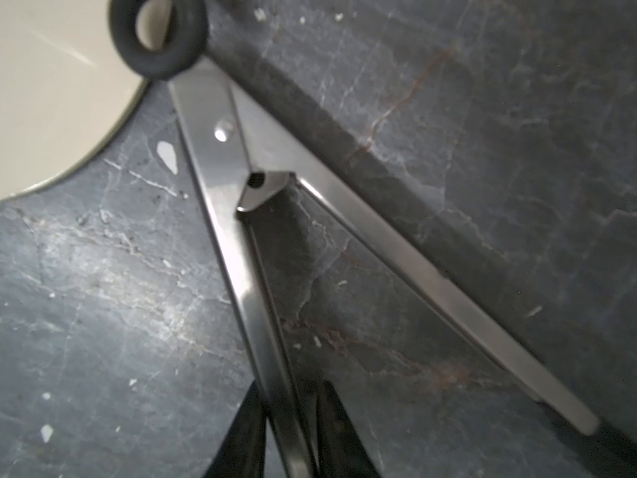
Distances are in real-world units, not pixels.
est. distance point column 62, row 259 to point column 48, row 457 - 7 centimeters
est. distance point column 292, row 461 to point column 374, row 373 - 4 centimeters
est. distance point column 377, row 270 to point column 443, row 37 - 7 centimeters
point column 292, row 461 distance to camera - 9 centimeters
